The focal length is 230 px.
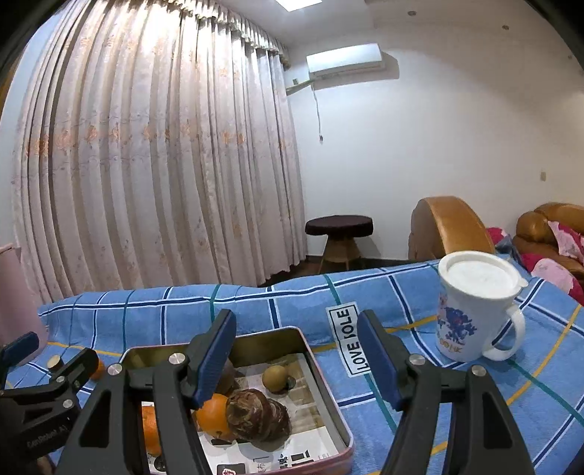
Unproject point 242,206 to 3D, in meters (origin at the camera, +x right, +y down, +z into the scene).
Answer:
(-0.373, -0.232, 1.686)

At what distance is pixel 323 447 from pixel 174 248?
1.28m

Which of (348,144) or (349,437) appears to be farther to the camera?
(348,144)

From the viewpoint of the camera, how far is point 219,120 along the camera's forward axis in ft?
4.68

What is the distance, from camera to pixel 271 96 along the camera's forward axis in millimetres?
1947

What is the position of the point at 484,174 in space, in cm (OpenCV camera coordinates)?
(192.0, -68.3, 162.3)

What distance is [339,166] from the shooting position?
7.528 feet

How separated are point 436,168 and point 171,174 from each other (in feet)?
7.39

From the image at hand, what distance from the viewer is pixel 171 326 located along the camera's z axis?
0.25 metres

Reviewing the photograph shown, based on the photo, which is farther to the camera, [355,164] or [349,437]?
[355,164]

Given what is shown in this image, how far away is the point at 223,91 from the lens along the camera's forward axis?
142.4cm

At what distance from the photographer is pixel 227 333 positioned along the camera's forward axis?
0.329ft

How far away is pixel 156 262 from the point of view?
1.08m

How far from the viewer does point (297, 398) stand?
0.17 meters

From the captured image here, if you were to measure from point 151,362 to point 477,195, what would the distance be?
2.60 metres

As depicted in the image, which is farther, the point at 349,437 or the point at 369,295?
the point at 369,295

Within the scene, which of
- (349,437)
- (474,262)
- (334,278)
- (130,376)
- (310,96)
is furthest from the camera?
(310,96)

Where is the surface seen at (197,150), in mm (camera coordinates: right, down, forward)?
(-588, -551, 1264)

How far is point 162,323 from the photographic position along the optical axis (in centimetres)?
25.2

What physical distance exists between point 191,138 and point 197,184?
0.29 metres

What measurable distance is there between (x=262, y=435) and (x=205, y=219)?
1354 mm

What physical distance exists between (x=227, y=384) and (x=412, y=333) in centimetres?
21.5

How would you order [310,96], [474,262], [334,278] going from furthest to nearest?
[310,96], [334,278], [474,262]
